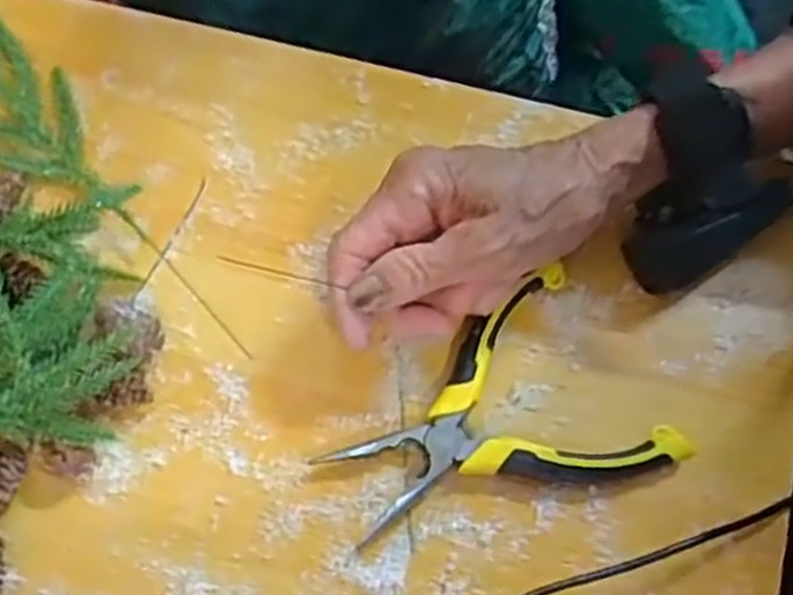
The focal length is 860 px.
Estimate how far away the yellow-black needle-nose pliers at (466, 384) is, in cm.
37.3
